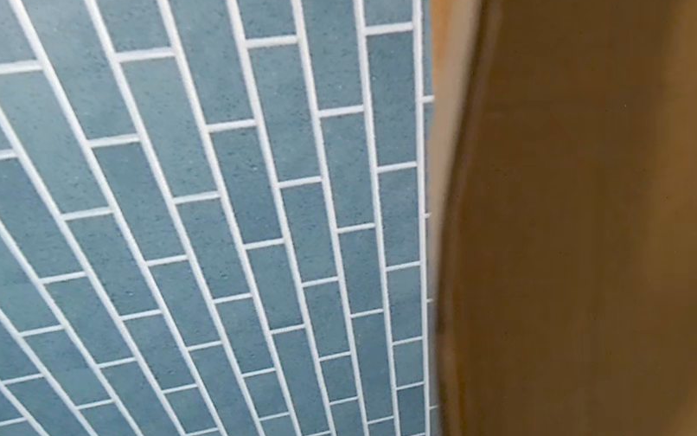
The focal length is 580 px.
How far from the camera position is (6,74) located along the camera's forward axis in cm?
42.4

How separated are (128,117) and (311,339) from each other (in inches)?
12.05

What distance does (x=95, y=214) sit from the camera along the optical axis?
51.3cm

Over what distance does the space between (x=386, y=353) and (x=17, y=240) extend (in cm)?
37.4

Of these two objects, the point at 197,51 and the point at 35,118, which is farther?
the point at 35,118

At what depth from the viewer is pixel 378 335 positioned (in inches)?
26.36

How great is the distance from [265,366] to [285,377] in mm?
32

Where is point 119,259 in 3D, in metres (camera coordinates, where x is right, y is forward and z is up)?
(-0.188, 0.549, -0.030)

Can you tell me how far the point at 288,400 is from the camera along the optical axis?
73.5 cm

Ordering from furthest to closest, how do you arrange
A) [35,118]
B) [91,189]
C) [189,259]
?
1. [189,259]
2. [91,189]
3. [35,118]

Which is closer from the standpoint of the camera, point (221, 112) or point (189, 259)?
point (221, 112)

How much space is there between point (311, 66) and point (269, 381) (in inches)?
15.28

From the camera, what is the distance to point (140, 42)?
414 mm

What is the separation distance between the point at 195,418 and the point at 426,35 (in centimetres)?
51.0

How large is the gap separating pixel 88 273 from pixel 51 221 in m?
0.062

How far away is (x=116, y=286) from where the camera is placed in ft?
1.872

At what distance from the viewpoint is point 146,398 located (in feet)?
2.271

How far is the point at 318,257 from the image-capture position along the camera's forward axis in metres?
0.575

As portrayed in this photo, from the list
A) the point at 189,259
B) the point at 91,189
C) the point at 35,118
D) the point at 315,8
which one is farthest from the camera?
the point at 189,259

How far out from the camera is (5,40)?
0.408m

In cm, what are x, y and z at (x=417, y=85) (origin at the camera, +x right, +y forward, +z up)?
(5.7, 45.4, 9.8)

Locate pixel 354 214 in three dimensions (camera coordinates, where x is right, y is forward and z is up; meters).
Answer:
(0.011, 0.542, 0.004)

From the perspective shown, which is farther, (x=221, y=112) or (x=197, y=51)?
(x=221, y=112)
